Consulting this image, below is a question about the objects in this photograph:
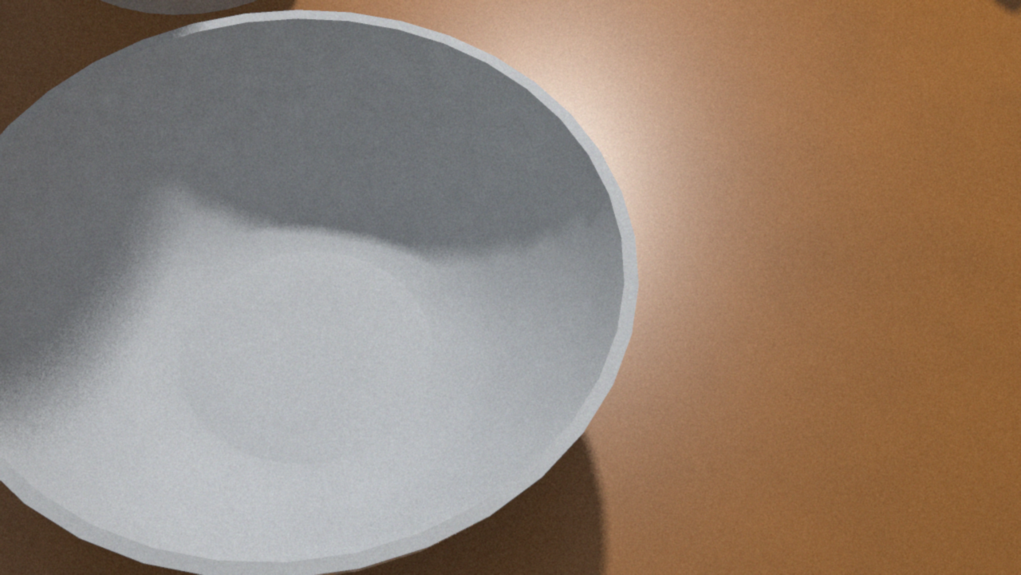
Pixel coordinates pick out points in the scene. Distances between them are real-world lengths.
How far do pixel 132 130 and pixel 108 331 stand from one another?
0.158 feet

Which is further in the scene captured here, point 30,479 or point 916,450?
point 916,450

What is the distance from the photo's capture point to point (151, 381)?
276mm

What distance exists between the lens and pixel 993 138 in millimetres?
343

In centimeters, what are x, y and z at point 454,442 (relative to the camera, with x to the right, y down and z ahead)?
(-1.2, 3.4, 26.8)

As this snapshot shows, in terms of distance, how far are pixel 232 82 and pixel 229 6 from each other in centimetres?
6.8

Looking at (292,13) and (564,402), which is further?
(292,13)

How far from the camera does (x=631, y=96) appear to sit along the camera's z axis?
13.55 inches

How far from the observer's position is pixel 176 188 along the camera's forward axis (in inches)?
11.62

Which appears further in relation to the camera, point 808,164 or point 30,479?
point 808,164

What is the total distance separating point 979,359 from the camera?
29.9 centimetres

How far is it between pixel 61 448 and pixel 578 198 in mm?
122

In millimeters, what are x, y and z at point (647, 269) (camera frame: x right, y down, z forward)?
(35, -5, 309)

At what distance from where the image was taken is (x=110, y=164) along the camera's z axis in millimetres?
285

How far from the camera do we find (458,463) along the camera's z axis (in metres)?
0.26

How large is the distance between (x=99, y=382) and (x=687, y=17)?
20.1 cm

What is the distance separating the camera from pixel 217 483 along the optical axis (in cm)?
26.2

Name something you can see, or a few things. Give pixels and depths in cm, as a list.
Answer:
- bowl [300, 293]: 29.3 cm
